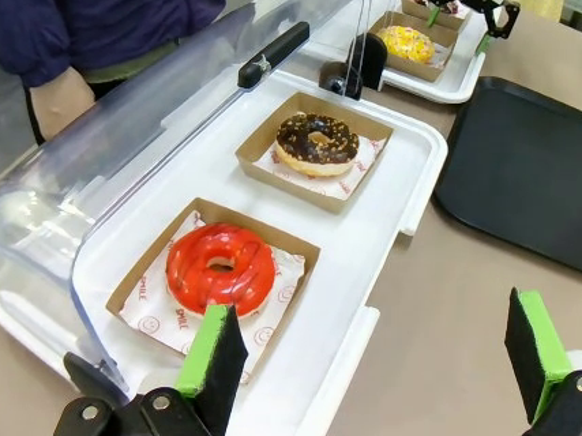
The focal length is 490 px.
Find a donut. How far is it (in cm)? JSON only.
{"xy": [220, 265], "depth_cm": 41.0}
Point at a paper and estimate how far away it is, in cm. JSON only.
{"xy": [153, 312], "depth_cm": 38.3}
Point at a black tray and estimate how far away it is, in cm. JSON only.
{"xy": [534, 173], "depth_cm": 61.5}
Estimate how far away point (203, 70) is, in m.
0.34
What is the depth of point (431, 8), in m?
0.86
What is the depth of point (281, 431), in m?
0.34
